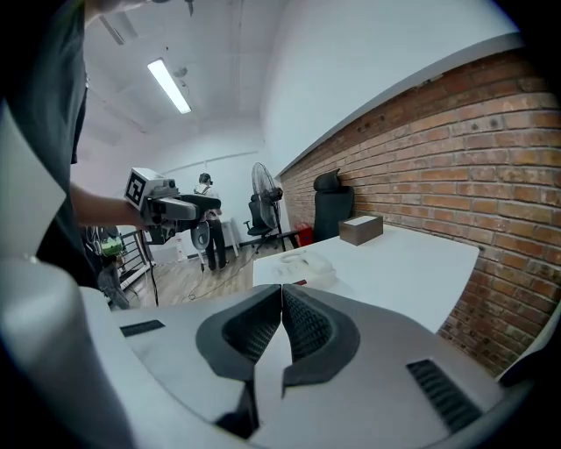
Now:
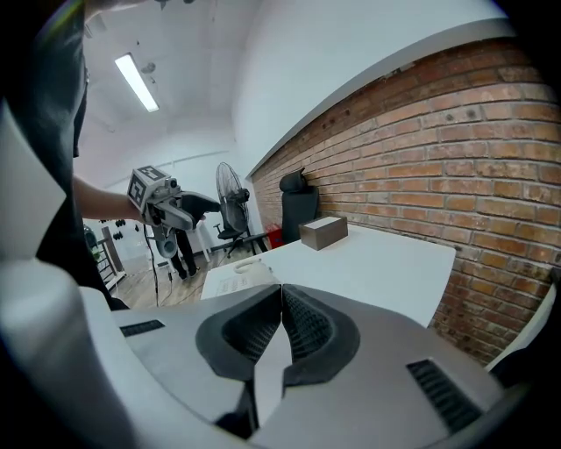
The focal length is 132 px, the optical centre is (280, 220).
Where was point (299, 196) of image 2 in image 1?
[333, 196]
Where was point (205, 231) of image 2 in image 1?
[235, 227]
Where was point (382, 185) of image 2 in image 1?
[415, 187]
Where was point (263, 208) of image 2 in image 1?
[292, 207]
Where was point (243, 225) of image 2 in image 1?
[274, 222]
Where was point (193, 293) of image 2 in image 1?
[223, 284]
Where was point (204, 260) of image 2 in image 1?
[233, 254]
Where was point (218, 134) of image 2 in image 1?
[248, 135]
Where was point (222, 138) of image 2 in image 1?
[251, 139]
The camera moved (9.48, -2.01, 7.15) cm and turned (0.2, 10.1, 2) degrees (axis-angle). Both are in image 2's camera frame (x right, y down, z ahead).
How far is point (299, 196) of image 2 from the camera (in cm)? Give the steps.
In image 1: (333, 196)
Lens distortion: small
Corrected for the turn = (333, 196) rotated by (-0.2, -10.1, -2) degrees = (307, 196)
Disparity in x = 307 - 299 = 8 px, too small to triangulate
Estimated depth ≈ 104.0 cm
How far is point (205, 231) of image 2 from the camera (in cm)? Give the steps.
In image 1: (235, 227)
Lens distortion: too large to triangulate
Estimated depth ≈ 278.5 cm
